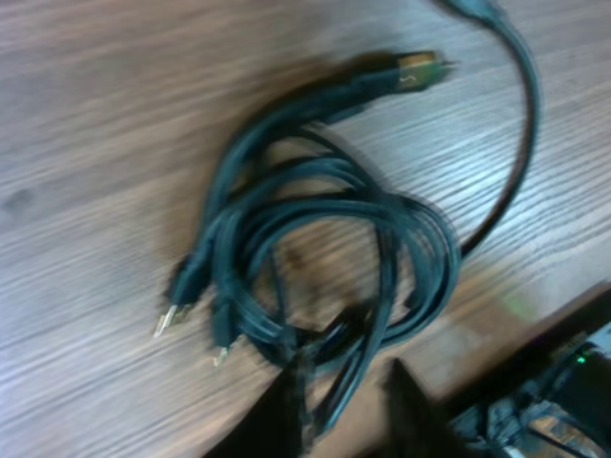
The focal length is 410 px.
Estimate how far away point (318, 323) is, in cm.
23.7
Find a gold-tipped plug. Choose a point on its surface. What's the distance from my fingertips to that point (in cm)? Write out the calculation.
Where the fingertips would meet: at (347, 376), depth ~ 9.5 cm
Gold-tipped plug: at (423, 68), depth ~ 18.5 cm
Ahead = object depth - fingertip depth = 18.5 - 9.5 = 9.0 cm
Right of the fingertips ~ 3.3 cm
Down from the fingertips ~ -10.7 cm
Total distance = sqrt(ahead**2 + right**2 + down**2) = sqrt(9.0**2 + 3.3**2 + (-10.7)**2) = 14.4 cm
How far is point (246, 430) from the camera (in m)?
0.06
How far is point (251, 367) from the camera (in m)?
0.23
